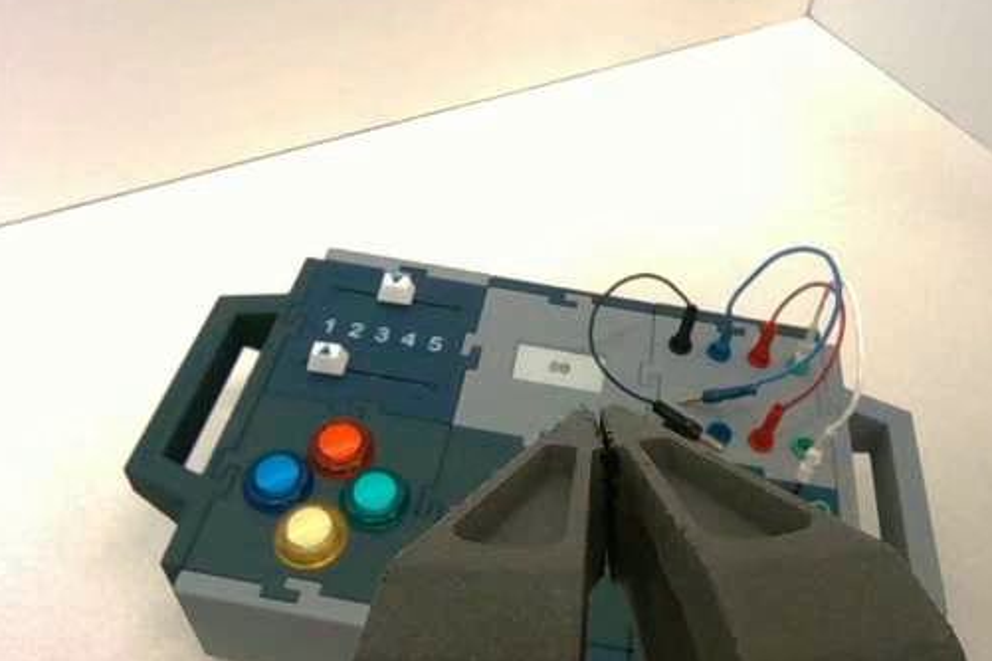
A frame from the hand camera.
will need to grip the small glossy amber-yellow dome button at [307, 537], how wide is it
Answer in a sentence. The estimated width of the small glossy amber-yellow dome button at [307, 537] is 31 millimeters.
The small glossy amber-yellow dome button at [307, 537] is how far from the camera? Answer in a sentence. Along the camera's viewing axis, the small glossy amber-yellow dome button at [307, 537] is 382 millimeters out.
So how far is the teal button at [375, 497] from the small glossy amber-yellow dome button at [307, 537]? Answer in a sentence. The vector from the teal button at [375, 497] to the small glossy amber-yellow dome button at [307, 537] has a length of 35 millimeters.
